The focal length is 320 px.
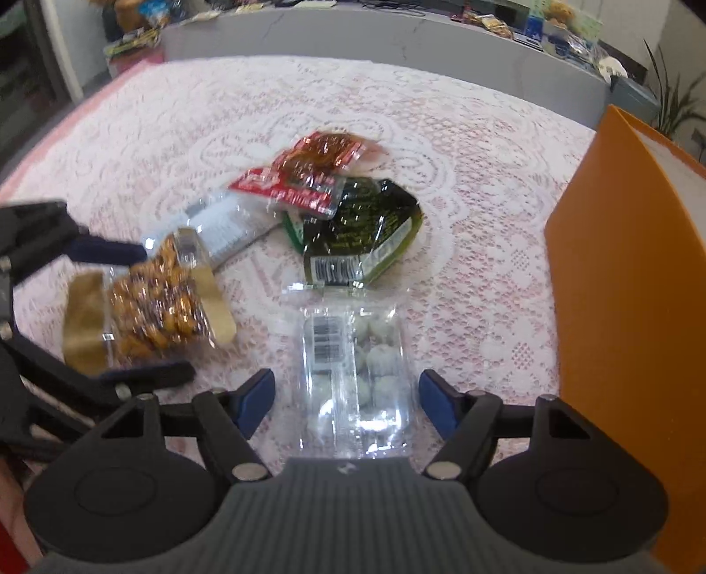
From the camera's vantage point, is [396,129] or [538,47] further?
[538,47]

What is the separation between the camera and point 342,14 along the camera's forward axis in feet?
3.657

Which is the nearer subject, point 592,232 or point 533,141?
point 592,232

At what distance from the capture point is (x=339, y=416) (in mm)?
142

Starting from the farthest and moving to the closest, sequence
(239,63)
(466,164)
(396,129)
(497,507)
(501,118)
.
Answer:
(239,63)
(501,118)
(396,129)
(466,164)
(497,507)

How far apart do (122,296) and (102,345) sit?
0.031 metres

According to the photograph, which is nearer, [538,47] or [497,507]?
[497,507]

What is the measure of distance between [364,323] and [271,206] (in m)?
0.108

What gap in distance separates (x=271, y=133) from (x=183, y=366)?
22.9cm

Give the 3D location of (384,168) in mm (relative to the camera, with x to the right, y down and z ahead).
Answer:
(29, -103, 250)

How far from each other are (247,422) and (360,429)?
0.190ft

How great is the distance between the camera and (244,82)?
356 millimetres

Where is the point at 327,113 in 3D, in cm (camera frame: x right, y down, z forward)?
(-2.1, -18.7, 30.1)

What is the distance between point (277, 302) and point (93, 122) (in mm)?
471

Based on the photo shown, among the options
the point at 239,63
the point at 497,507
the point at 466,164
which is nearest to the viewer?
the point at 497,507

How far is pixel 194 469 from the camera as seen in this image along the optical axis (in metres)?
0.053

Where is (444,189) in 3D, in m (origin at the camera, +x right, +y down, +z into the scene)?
(0.075, -0.085, 0.242)

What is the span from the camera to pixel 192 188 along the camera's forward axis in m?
0.241

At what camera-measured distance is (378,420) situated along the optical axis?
143 millimetres

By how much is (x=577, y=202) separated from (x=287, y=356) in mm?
204

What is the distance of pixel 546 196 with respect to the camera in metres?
0.246

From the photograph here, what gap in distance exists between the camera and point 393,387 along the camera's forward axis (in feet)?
0.479

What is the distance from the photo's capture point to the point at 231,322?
0.526 feet
